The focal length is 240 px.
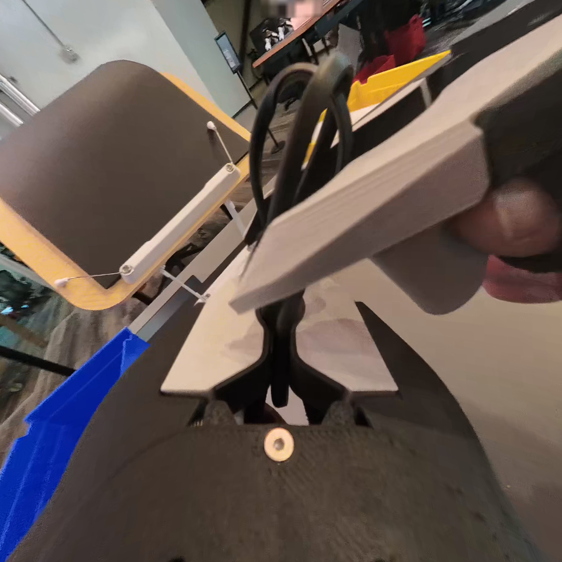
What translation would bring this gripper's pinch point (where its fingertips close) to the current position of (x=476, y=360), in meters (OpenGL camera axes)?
(0.170, -0.079, -0.062)

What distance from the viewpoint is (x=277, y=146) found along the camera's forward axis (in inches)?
121.20

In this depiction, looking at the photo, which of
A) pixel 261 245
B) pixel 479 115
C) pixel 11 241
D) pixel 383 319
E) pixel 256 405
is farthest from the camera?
pixel 11 241

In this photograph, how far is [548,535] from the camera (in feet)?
0.46

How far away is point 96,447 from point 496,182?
0.10m

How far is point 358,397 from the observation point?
0.06 meters

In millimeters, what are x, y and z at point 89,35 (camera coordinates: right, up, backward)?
(-2498, 3205, -3079)

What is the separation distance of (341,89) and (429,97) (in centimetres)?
5.3

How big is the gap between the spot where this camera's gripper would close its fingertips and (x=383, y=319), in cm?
18.1

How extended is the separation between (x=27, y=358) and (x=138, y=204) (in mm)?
1697

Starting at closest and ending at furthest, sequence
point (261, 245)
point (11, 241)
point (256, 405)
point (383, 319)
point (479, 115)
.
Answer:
point (479, 115) → point (261, 245) → point (256, 405) → point (383, 319) → point (11, 241)

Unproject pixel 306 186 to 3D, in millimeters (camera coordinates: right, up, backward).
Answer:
(10, 36, -90)

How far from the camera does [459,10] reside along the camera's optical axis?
2620 mm

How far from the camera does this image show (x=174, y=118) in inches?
13.94

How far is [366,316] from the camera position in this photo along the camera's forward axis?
0.09 m

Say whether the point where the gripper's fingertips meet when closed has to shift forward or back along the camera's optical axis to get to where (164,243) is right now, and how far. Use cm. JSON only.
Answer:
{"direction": "forward", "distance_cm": 16.0}

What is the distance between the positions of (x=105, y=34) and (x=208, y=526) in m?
5.12

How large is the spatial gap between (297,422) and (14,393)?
4.14 m

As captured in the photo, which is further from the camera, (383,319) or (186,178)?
(186,178)

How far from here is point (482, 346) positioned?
20.8 cm

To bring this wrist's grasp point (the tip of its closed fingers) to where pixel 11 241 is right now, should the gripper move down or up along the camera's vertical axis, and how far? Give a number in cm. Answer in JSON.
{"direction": "up", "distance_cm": 4.0}

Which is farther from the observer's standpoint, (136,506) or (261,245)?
(261,245)

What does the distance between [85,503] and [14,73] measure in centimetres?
491.2

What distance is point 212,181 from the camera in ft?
1.04

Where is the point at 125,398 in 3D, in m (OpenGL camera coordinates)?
(-0.040, -0.031, -0.061)

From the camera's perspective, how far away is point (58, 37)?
2.94 metres

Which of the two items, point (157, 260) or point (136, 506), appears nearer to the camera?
point (136, 506)
